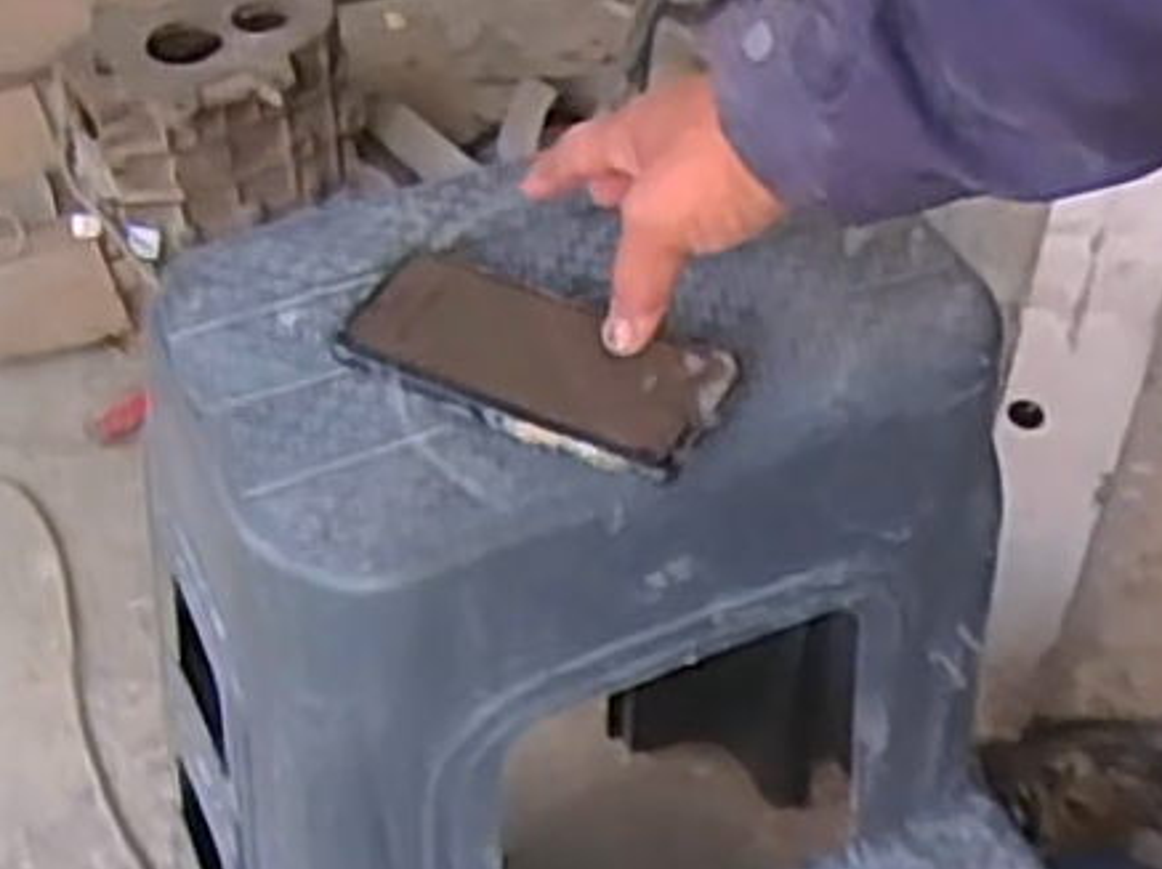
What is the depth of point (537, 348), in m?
0.727
